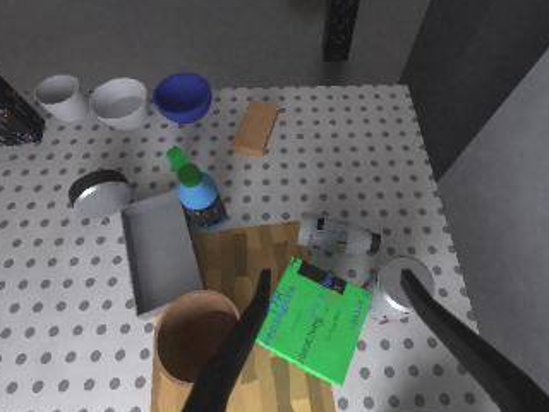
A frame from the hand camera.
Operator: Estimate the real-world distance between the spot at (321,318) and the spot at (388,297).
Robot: 0.130 m.
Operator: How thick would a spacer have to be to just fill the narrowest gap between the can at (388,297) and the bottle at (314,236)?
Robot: 0.030 m.
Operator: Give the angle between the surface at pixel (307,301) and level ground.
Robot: 0°.
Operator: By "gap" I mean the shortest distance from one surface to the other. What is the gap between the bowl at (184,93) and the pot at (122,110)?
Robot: 0.016 m.
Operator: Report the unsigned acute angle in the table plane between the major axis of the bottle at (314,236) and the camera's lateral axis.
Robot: 14°.
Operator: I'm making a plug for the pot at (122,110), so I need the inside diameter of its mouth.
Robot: 0.102 m.
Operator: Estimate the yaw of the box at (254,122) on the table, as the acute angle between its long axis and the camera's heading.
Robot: 20°.
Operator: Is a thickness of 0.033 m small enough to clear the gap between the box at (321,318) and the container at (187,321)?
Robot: No.
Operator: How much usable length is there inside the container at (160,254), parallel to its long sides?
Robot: 0.171 m.
